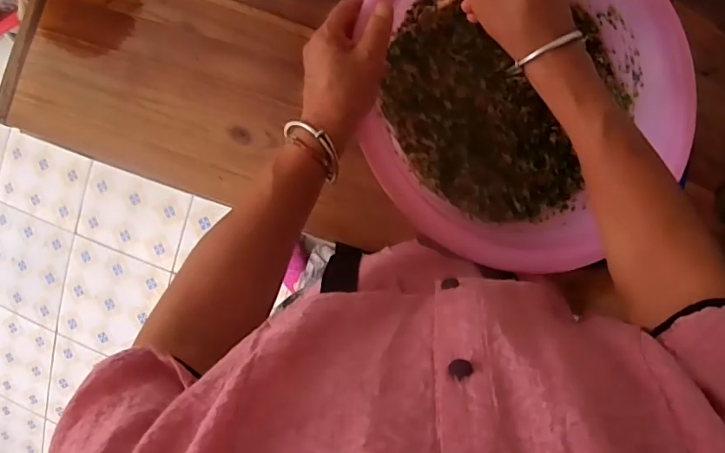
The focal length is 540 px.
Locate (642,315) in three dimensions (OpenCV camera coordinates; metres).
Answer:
(0.186, 0.062, 0.321)

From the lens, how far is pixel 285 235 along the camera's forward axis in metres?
0.39

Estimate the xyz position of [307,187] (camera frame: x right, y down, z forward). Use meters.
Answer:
(-0.041, -0.029, 0.400)

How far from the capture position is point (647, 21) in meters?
0.46

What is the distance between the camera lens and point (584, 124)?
0.32 m

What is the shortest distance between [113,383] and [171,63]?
0.39 m

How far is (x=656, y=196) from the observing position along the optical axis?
0.31 metres

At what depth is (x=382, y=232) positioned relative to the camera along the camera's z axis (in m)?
0.58

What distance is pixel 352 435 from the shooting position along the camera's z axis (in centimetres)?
23.2

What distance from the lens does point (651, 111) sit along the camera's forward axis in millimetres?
487

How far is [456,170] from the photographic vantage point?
1.746 feet

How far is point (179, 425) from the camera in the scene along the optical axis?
9.71 inches

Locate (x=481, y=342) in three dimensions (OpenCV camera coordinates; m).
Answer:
(0.063, 0.062, 0.276)

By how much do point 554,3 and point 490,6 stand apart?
4.5cm

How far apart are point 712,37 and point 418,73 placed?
42.3 cm
